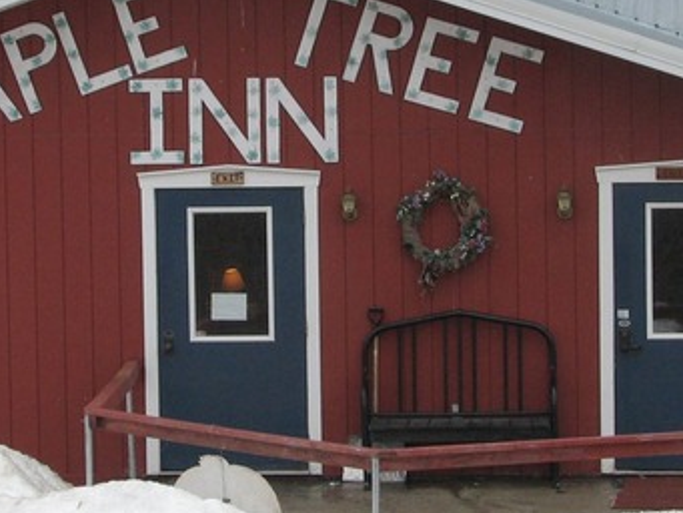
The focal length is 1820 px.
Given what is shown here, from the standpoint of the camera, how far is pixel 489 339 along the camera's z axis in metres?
12.7

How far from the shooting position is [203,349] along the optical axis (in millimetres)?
12660

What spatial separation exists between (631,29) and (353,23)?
189 centimetres

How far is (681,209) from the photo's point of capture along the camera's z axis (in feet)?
41.2

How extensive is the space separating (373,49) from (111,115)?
1.88m

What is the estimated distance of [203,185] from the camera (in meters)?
12.6

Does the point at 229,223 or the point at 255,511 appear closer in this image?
the point at 255,511

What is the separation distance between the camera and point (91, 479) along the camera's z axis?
10963mm

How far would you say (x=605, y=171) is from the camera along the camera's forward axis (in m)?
12.5

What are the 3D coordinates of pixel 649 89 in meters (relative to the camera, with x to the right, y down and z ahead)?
(2.10, -1.14, 12.49)

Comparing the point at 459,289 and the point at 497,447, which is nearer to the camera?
the point at 497,447

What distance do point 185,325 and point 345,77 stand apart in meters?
2.06

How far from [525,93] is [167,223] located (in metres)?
2.63

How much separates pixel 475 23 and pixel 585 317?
217cm

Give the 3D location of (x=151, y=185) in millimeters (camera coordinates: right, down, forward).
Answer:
(-1325, -495, 12599)

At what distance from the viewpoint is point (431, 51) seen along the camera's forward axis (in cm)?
1255

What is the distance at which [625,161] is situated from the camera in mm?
12524

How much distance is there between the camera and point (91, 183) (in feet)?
41.4

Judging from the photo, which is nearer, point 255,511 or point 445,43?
point 255,511

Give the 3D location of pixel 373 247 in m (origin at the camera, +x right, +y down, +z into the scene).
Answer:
(0.22, -0.06, 12.65)

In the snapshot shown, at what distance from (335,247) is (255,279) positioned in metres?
0.61
